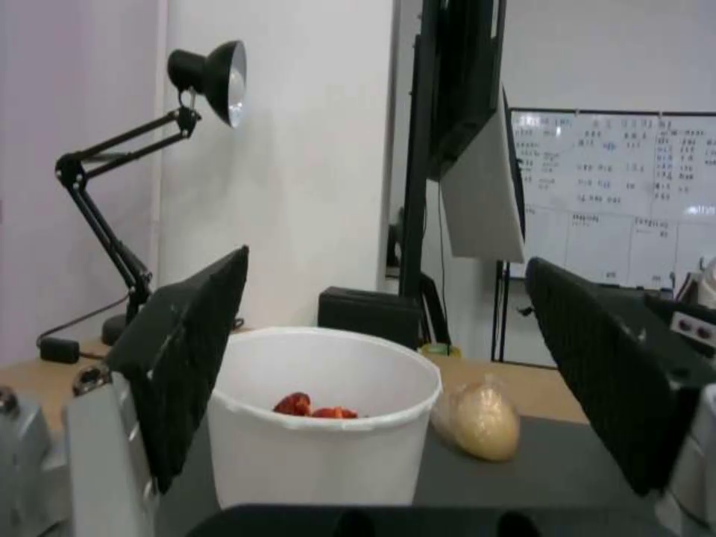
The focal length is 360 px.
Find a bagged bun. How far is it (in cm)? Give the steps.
Location: (481, 418)
Opposite edges: (449, 442), (512, 404)
Span in pixels = sqrt((512 - 449)^2 + (442 - 404)^2) = 74 px
Actual span ≈ 8.7 cm
Depth = focal length * actual span / span in pixels = 360 * 8.7 / 74 = 42.3 cm
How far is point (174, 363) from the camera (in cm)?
8.4
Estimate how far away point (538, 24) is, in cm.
267.7
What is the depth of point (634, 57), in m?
2.61
